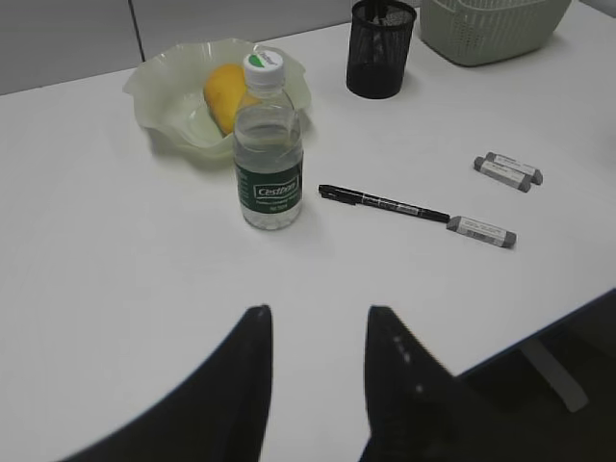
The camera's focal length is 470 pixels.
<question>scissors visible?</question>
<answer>no</answer>
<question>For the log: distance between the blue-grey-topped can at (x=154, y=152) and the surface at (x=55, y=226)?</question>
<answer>not found</answer>
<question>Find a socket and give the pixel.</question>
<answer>no socket in view</answer>
<question>Locate the bottle and estimate the distance from the camera (cm).</question>
<answer>(x=270, y=159), 40.2 centimeters</answer>
